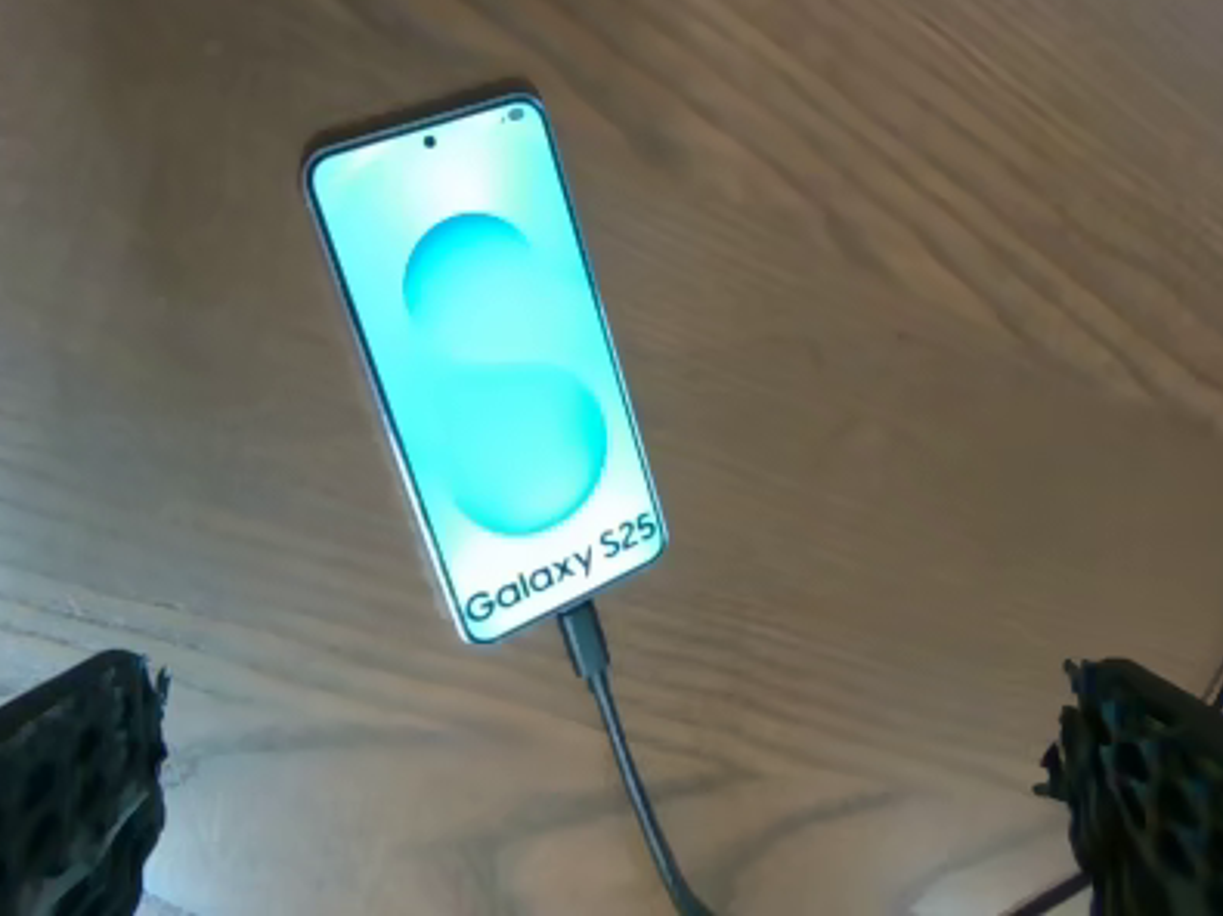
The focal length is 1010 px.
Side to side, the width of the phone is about 0.068 m.
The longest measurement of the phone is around 0.144 m.
